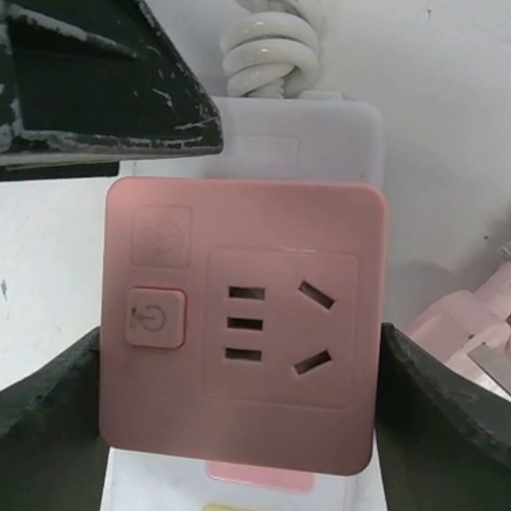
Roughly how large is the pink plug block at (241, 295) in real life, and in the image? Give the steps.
True span ≈ 5.6 cm
Endpoints: (233, 463), (248, 180)
Apparent span = √((248 − 233)² + (463 − 180)²) = 283 px
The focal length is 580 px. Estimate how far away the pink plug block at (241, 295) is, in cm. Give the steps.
Depth = focal length × true span ÷ apparent span = 580 × 5.6 ÷ 283 = 11.5 cm
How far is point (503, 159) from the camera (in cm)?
18.5
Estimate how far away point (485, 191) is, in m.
0.186
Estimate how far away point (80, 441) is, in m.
0.108
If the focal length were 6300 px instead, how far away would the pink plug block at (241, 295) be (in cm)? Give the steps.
Depth = focal length × true span ÷ apparent span = 6300 × 5.6 ÷ 283 = 124.7 cm
